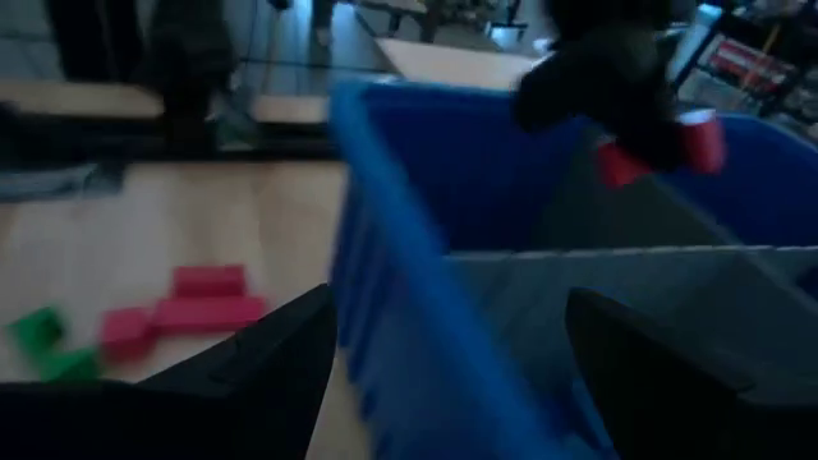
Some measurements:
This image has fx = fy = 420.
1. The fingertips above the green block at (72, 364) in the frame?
Yes.
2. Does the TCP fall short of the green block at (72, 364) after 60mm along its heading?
yes
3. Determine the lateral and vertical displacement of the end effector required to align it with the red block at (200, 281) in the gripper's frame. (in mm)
Aligning the claw with the red block at (200, 281) in the end effector's frame takes 198mm to the left and 113mm down.
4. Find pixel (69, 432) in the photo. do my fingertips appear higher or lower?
The fingertips are higher in the photo.
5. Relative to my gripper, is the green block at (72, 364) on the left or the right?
For the green block at (72, 364), it's left.
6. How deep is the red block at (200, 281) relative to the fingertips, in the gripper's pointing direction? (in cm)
Roughly 22.8cm.
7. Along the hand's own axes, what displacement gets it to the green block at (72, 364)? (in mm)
Move the gripper 250mm to the left, 134mm down and 141mm forward.
